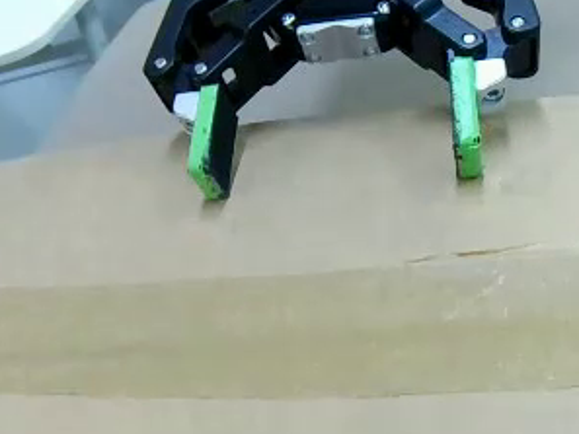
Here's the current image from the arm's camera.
Between the surface at (x=373, y=380) and the surface at (x=501, y=382), the distance is 3.4 cm.
From the look of it, the surface at (x=402, y=193) is 24.0 cm from the camera.
Out of the surface at (x=383, y=228) and the surface at (x=373, y=380), the one further from the camera is the surface at (x=383, y=228).
